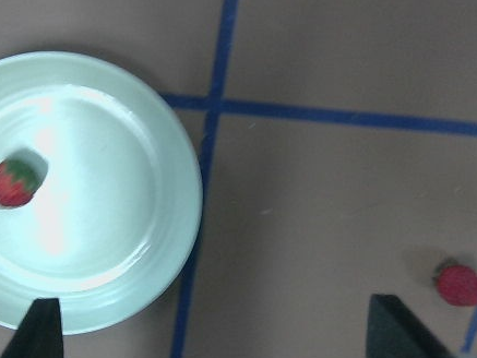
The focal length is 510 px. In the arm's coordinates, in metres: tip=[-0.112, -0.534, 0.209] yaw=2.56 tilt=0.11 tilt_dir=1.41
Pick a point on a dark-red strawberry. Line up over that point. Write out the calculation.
Dark-red strawberry: pixel (13, 181)
Going straight down, the gripper lands at: (188, 154)
Gap right in the image: about -0.114 m
Gap up in the image: about -0.013 m
Image right, in the arm's axes = (cos(yaw), sin(yaw)) = (cos(2.56), sin(2.56)) = (-0.836, 0.549)
Image up, in the arm's axes = (-sin(yaw), cos(yaw)) = (-0.549, -0.836)
Move = gap right * image right + gap up * image up = -0.114 * (-0.836, 0.549) + (-0.013) * (-0.549, -0.836) = (0.102, -0.052) m
Goal = tip + move = (-0.112, -0.534) + (0.102, -0.052) = (-0.010, -0.586) m
Distance to move = sqrt(0.102^2 + (-0.052)^2) = 0.114 m
Lined up before moving (within 0.02 m)? 0.114 >= 0.02, so no
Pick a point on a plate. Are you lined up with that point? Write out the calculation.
Plate: pixel (100, 240)
Going straight down, the gripper lands at: (188, 154)
Gap right in the image: about -0.065 m
Gap up in the image: about -0.068 m
Image right, in the arm's axes = (cos(yaw), sin(yaw)) = (cos(2.56), sin(2.56)) = (-0.836, 0.549)
Image up, in the arm's axes = (-sin(yaw), cos(yaw)) = (-0.549, -0.836)
Move = gap right * image right + gap up * image up = -0.065 * (-0.836, 0.549) + (-0.068) * (-0.549, -0.836) = (0.092, 0.021) m
Goal = tip + move = (-0.112, -0.534) + (0.092, 0.021) = (-0.020, -0.513) m
Distance to move = sqrt(0.092^2 + 0.021^2) = 0.094 m
Lined up (within 0.02 m)? 0.094 >= 0.02, so no
